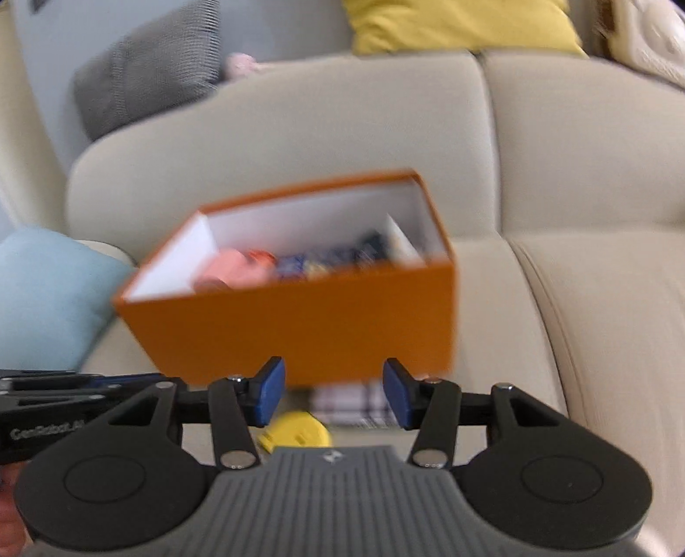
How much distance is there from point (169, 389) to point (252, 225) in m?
0.371

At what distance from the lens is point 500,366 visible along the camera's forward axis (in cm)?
27.6

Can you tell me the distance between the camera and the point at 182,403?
81 millimetres

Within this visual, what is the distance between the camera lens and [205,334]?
27.1cm

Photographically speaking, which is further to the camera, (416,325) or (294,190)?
(294,190)

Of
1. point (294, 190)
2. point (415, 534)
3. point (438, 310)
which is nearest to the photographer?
point (415, 534)

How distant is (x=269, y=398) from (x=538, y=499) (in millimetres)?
87

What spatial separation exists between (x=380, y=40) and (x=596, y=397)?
1.849 feet

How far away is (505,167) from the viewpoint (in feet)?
1.512

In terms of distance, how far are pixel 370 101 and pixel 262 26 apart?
31.5 centimetres

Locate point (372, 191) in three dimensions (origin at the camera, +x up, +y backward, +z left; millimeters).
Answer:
(109, -397, -37)

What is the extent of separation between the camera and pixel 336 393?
0.280 meters

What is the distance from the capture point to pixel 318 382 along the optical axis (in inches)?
11.28

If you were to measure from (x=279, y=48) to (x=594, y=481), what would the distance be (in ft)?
2.352

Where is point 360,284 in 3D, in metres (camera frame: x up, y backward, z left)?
(-0.004, -0.224, -0.013)

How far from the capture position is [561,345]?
0.894 feet

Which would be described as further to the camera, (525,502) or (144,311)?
(144,311)

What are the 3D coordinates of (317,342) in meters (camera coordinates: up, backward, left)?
(-0.051, -0.258, 0.020)

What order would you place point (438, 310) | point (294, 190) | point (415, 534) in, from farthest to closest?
point (294, 190) > point (438, 310) > point (415, 534)

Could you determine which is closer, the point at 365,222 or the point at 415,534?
the point at 415,534

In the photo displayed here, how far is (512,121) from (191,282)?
534mm

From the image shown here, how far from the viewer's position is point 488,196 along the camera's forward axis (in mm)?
474

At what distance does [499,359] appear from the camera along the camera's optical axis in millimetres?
281
